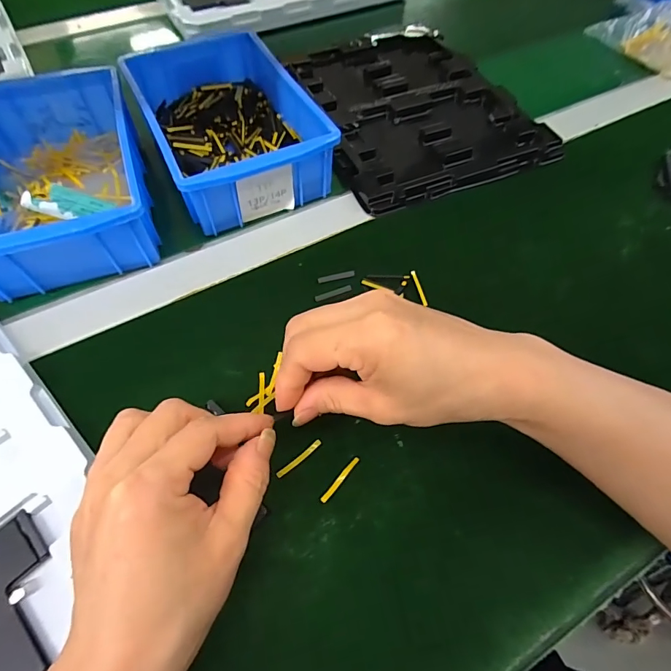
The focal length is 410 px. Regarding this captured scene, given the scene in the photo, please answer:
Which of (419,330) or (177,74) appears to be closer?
(419,330)

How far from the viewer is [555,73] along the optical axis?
0.60 m

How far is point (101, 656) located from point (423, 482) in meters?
0.17

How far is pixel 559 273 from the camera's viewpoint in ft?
1.10

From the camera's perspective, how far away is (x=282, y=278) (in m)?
0.33

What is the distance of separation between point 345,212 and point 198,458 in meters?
0.26

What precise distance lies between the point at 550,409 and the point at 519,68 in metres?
0.67

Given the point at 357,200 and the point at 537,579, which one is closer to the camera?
the point at 537,579

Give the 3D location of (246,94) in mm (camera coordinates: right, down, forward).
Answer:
(-92, -249, 424)

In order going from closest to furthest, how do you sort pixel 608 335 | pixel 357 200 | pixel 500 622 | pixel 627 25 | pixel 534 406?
pixel 534 406 < pixel 500 622 < pixel 608 335 < pixel 357 200 < pixel 627 25

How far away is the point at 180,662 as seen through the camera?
16.0cm

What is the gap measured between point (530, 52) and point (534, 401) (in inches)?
26.59

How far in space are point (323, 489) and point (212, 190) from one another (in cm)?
23.1

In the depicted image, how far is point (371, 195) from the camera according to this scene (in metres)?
0.36

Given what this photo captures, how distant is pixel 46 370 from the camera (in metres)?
0.29

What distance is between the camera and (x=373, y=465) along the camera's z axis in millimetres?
256

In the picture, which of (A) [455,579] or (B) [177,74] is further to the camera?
(B) [177,74]

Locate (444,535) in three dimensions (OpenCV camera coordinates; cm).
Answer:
(6.3, 11.6, 23.7)

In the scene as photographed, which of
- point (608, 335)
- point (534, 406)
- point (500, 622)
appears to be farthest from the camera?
point (608, 335)

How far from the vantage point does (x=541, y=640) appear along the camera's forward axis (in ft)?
0.69

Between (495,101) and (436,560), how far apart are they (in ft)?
1.56

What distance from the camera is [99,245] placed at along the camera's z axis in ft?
0.99

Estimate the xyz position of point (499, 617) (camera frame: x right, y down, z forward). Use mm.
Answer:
(87, 149, 217)
